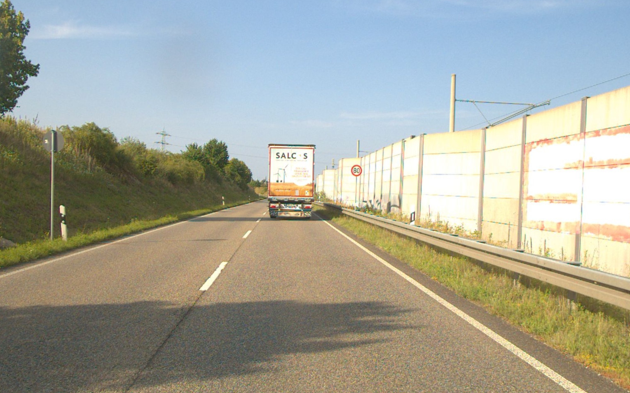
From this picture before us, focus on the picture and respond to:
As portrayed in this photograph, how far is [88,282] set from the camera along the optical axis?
431 inches

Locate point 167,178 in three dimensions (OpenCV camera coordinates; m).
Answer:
(-14.36, -1.66, 64.38)

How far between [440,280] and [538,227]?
13486 millimetres

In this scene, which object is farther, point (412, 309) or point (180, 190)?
point (180, 190)

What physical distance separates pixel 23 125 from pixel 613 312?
119ft

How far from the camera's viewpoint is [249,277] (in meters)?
12.0

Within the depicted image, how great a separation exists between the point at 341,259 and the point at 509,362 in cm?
958

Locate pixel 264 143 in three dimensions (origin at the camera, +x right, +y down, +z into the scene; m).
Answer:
(-2.69, -2.68, 35.49)

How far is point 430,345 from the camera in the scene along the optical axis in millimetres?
6871

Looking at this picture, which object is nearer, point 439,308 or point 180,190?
point 439,308

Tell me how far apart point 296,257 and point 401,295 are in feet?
19.8

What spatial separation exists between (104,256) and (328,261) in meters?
5.20

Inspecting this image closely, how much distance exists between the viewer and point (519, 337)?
725cm

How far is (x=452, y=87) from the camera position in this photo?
3756 cm

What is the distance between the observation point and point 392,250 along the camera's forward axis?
17.5 meters

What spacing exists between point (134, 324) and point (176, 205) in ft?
149

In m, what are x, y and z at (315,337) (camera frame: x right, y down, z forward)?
(0.00, 1.44, 7.14)

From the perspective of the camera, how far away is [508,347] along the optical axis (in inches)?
266

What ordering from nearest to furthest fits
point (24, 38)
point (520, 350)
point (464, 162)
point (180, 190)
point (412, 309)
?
point (520, 350)
point (412, 309)
point (24, 38)
point (464, 162)
point (180, 190)

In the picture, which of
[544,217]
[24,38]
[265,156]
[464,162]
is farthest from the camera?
[265,156]

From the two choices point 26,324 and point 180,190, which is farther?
point 180,190

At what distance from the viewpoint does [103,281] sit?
11082 millimetres

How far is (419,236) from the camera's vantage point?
16.9 meters
